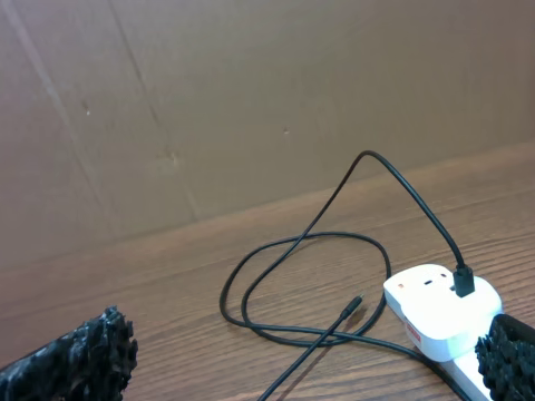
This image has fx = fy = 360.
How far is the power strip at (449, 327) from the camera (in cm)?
26.5
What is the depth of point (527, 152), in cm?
59.1
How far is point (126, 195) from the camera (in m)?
0.62
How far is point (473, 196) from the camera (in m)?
0.50
